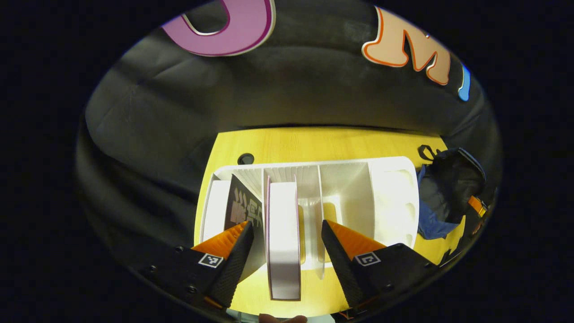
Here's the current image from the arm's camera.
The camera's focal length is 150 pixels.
lens-to-spot at <206, 114> distance: 14.5 in
the spot at <358, 152> camera depth: 16.5 in
depth to the spot at <165, 134>: 13.6 in
distance the spot at <338, 118> to the spot at <217, 143>: 17.0 in
depth reading for the spot at <223, 237>: 4.1 in
3D dist the spot at <206, 114> to the spot at <292, 147>: 11.8 in
